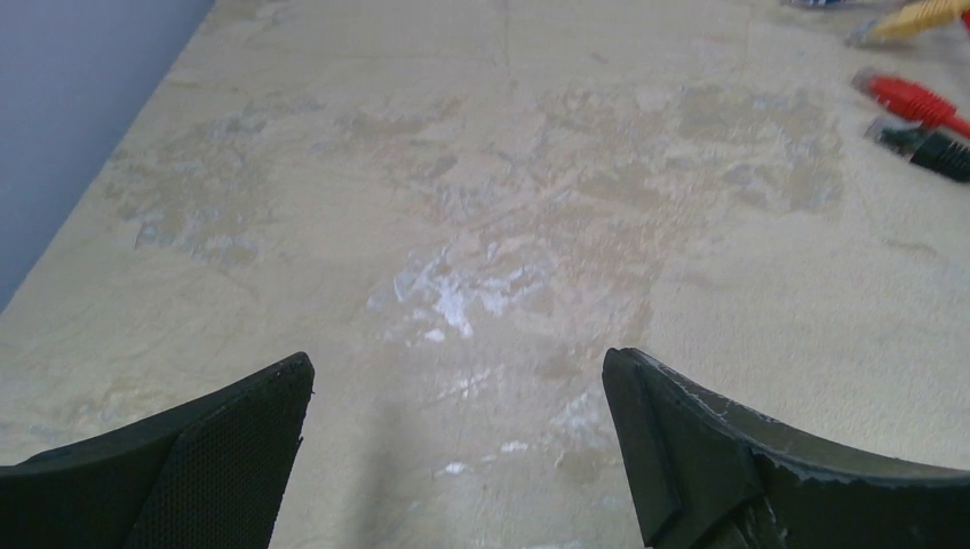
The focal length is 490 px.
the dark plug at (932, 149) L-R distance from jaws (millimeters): right: 197
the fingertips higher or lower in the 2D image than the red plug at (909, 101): lower
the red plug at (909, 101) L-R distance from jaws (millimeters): right: 200
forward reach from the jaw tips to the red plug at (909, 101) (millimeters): 128
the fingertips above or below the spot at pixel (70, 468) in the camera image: above
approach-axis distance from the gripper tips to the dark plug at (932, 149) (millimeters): 99
